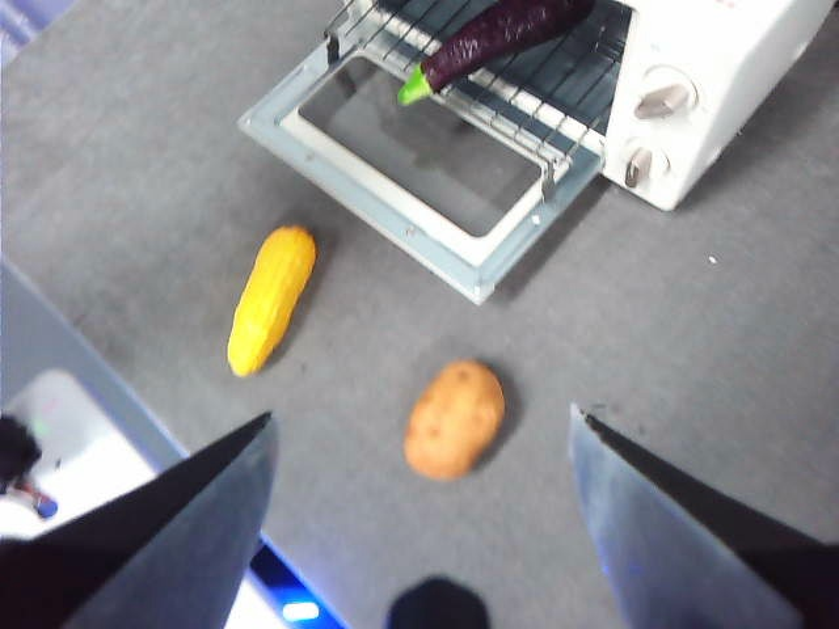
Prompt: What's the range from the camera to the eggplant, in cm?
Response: 44.8

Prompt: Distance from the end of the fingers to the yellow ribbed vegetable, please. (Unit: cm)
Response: 38.2

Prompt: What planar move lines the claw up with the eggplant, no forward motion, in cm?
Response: right 5.3, then up 10.8

